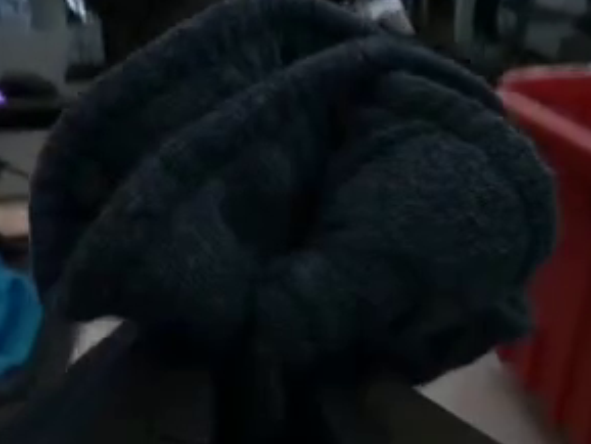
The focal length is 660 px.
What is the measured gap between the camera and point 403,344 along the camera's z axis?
0.313ft

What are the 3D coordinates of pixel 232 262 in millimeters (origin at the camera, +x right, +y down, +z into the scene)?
(-9, 5, 88)

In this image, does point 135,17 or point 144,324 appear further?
point 135,17

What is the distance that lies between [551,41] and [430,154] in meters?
4.455

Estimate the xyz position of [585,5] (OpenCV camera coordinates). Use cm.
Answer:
(165.7, -127.2, 422.7)

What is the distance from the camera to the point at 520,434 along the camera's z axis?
541mm

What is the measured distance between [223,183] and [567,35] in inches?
177.60

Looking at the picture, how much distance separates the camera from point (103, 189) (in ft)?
0.320

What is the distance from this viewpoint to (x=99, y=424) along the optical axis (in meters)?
0.061

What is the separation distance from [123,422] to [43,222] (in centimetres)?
4.4

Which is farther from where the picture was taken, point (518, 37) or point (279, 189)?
point (518, 37)

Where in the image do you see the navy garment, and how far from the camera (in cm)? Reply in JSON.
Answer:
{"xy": [303, 179], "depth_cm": 10.0}

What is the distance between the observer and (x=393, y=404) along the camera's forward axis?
0.071 m

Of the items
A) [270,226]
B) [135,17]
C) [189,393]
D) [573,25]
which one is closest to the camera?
[189,393]

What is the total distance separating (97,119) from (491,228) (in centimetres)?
5.8

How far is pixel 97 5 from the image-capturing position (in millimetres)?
255

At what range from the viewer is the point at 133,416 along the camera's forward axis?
0.206 ft

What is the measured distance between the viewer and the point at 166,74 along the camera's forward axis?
98 millimetres
